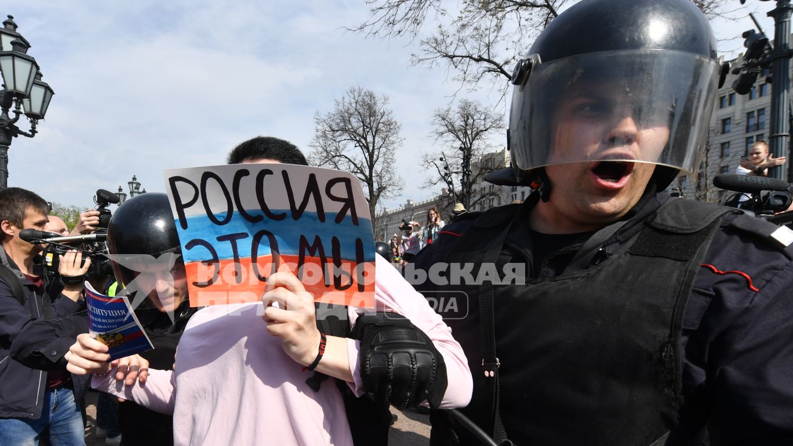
Question: quick q: the black tactical glove at (x=398, y=362) farther from cam than the black backpack at (x=357, y=407)? Format: JSON
Answer: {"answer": false}

Question: between the spot at (x=286, y=181) and the second riot helmet at (x=142, y=234) which is further from camera
Format: JSON
Answer: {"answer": "second riot helmet at (x=142, y=234)"}

Question: How far does the spot at (x=569, y=92) lie from the point of view of this shot? (in millimeters) Format: JSON
Answer: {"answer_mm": 1067}

Question: Any idea how far the black tactical glove at (x=398, y=362) is from the black backpack at (x=357, y=407)? (in millimeters) Format: JSON
Answer: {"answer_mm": 231}

Question: how far is the spot at (x=569, y=92) from the second riot helmet at (x=142, y=234) in real life
(in millimeters) Format: JSON
Answer: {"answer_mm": 793}

Question: Let me know the depth of the spot at (x=331, y=442). (in millimeters) Format: JSON
Answer: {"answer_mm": 1049}

Question: the depth at the spot at (x=686, y=139)? (in millimeters) Format: JSON
Answer: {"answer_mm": 1055}

